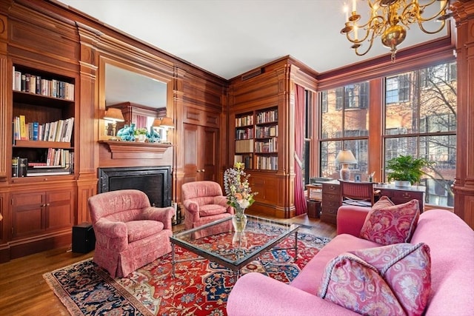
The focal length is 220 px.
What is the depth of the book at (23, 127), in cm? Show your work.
Endpoints: (22, 115), (24, 140)
Physical span ≈ 31.4 cm
Span in the image = √((24 − 22)² + (140 − 115)²) = 25 px
Depth = focal length × physical span ÷ span in the image = 220 × 31.4 ÷ 25 = 276.3 cm
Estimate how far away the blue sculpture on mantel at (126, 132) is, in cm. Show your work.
Endpoints: (116, 133), (134, 133)
Physical span ≈ 29.7 cm
Span in the image = 134 − 116 = 18 px
Depth = focal length × physical span ÷ span in the image = 220 × 29.7 ÷ 18 = 363.0 cm
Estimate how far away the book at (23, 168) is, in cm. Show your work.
Endpoints: (23, 158), (22, 177)
Physical span ≈ 23.7 cm
Span in the image = √((23 − 22)² + (177 − 158)²) = 19 px
Depth = focal length × physical span ÷ span in the image = 220 × 23.7 ÷ 19 = 274.4 cm
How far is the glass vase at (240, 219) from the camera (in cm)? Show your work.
Endpoints: (239, 207), (239, 232)
Physical span ≈ 27.6 cm
Span in the image = 232 − 207 = 25 px
Depth = focal length × physical span ÷ span in the image = 220 × 27.6 ÷ 25 = 242.9 cm
